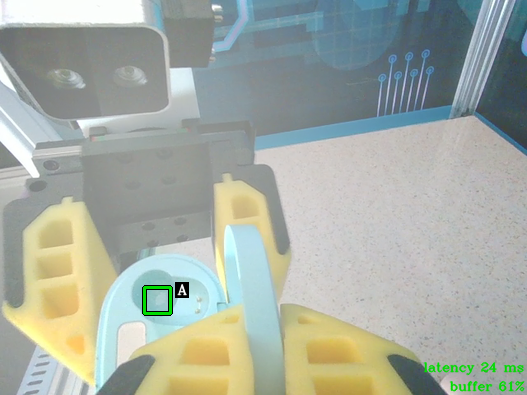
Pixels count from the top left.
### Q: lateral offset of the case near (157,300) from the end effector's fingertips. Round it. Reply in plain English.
To line the gripper up with the case near (157,300), it needs to move 4 centimeters left.

